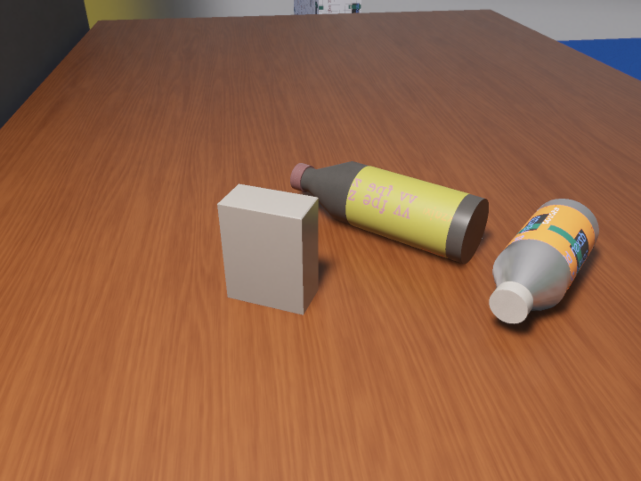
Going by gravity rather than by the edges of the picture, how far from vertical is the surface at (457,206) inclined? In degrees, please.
64

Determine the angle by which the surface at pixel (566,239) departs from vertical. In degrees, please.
60

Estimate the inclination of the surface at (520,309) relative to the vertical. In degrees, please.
0

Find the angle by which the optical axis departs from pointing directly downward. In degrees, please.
58

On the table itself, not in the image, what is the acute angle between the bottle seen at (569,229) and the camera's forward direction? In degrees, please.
36

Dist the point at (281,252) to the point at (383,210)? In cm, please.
13

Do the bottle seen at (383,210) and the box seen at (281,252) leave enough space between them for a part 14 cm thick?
No.

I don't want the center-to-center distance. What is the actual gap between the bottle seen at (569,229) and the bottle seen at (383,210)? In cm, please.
3

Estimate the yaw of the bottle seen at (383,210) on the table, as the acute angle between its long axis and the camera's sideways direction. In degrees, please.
35

